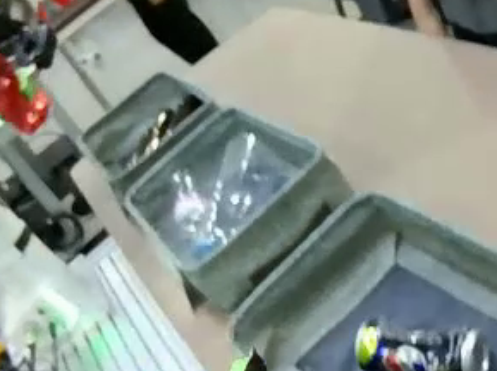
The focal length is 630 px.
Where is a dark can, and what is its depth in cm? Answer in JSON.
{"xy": [420, 354], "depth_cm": 51.4}
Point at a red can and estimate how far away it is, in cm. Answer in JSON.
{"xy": [12, 90], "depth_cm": 67.4}
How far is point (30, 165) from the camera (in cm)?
247.2
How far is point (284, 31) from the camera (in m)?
1.246
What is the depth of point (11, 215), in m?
1.062
